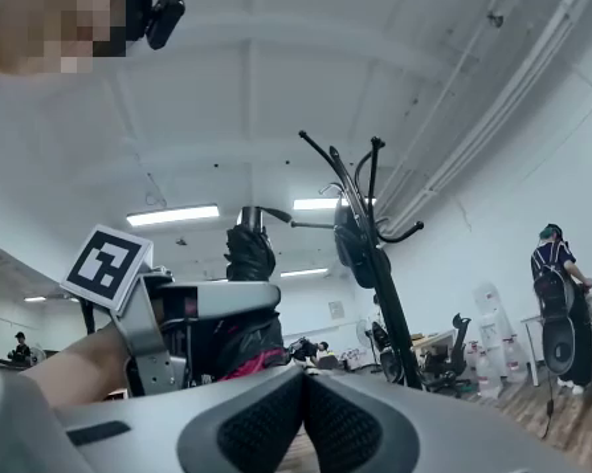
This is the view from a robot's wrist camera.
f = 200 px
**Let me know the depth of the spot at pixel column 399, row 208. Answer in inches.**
About 141.5 in

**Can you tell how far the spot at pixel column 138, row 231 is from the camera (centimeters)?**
About 336.3 cm

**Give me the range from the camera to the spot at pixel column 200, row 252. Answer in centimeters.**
About 436.4 cm

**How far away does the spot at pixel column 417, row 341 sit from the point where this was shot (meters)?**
About 2.680 m

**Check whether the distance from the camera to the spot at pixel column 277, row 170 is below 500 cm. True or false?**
True

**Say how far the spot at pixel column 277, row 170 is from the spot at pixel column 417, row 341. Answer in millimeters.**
About 3617 mm

